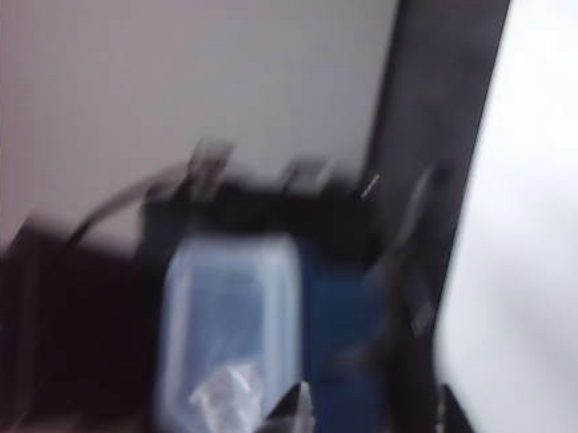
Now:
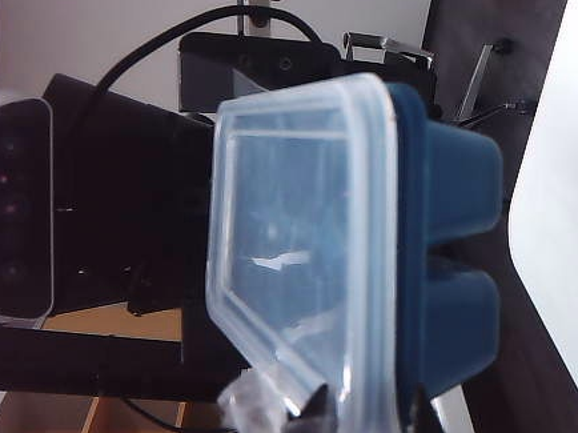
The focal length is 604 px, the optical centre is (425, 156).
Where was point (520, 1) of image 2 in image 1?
[451, 135]
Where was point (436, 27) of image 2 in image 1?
[374, 156]
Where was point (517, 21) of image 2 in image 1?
[449, 153]
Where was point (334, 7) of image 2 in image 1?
[275, 137]
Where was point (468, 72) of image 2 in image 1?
[404, 200]
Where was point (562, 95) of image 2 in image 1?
[480, 226]
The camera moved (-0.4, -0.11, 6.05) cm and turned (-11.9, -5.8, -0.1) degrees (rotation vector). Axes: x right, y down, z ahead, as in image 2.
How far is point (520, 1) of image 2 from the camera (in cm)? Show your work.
Match in image 1: (451, 135)
Lens distortion: small
With the camera's turn undone = (451, 135) rotated by (11.9, 5.8, 0.1) degrees = (515, 6)
Shift in x = 515 − 520 = -5 px, too small to triangulate
Depth by eye ≈ 193.3 cm
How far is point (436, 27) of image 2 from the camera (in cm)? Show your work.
Match in image 1: (374, 156)
Lens distortion: small
With the camera's turn undone = (374, 156) rotated by (11.9, 5.8, 0.1) degrees = (435, 29)
Shift in y = 29 − 27 = 2 px, too small to triangulate
Depth by eye ≈ 283.5 cm
